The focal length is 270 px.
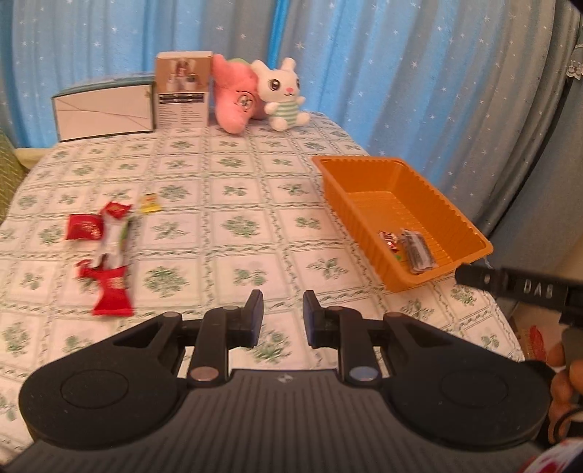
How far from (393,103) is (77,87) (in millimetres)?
1001

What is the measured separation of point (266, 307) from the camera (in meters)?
0.293

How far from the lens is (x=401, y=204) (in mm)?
495

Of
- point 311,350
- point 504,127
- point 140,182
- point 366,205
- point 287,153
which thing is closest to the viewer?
point 311,350

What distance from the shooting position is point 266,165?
0.514 meters

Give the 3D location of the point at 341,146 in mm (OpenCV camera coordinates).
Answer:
(140, -205, 640)

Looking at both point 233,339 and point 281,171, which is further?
point 281,171

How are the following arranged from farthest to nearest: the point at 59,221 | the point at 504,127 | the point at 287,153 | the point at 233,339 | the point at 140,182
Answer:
the point at 504,127 → the point at 287,153 → the point at 140,182 → the point at 59,221 → the point at 233,339

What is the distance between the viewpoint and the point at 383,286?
13.36 inches

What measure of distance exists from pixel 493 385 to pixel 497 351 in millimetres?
366

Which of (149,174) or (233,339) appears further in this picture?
(149,174)

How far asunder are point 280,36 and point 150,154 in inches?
21.05

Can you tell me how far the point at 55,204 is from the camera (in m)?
0.343

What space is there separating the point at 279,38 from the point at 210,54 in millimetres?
274

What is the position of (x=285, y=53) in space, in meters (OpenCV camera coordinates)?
(0.003, -0.539, 0.704)

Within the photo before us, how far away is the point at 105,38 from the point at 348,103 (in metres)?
0.922

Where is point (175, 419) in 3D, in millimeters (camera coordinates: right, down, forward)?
(-22, 39, 43)

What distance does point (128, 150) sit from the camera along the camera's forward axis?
0.492 metres

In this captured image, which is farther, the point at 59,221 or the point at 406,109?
the point at 406,109

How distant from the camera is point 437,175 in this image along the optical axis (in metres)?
1.082

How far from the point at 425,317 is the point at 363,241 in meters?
0.136

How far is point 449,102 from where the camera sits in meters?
0.834

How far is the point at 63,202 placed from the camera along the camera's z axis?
35.1 centimetres
